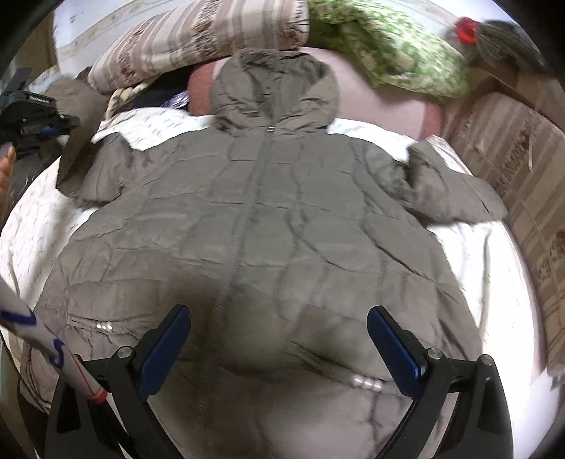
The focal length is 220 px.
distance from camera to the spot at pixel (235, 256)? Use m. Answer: 0.22 metres or so.
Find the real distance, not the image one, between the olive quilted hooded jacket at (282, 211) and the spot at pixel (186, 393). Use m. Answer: Roughly 0.22 metres.
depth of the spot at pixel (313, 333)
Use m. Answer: About 0.16 metres.
